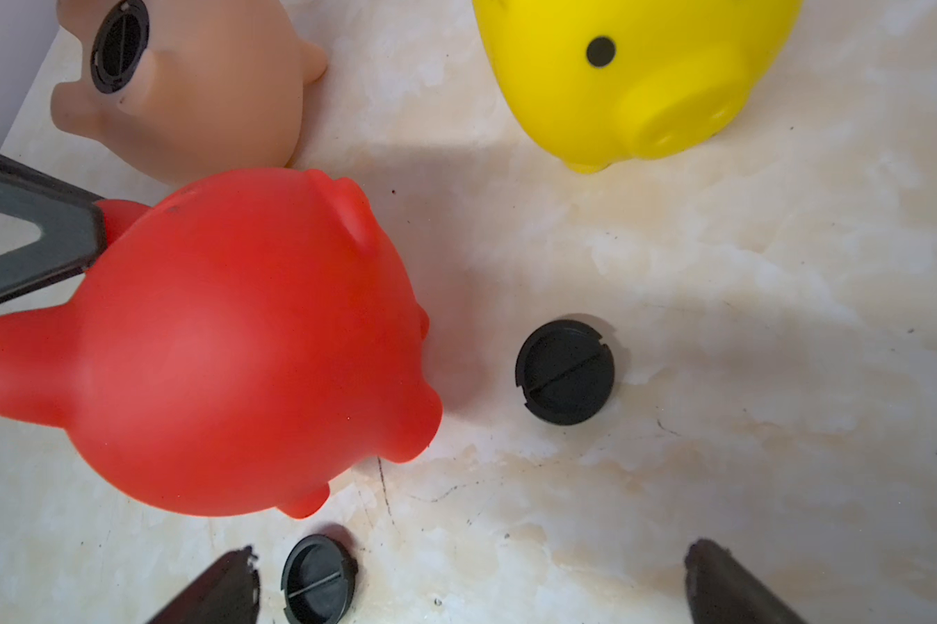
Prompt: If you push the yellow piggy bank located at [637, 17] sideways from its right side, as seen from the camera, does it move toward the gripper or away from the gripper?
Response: toward the gripper

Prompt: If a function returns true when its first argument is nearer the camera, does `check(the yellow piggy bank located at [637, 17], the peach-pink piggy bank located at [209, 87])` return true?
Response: yes

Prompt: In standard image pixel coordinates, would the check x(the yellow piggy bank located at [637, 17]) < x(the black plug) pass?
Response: no

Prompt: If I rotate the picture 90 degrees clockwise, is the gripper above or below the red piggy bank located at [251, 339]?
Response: below

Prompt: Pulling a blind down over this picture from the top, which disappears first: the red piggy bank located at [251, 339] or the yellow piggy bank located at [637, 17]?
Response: the yellow piggy bank

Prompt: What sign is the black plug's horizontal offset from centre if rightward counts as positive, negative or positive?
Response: negative

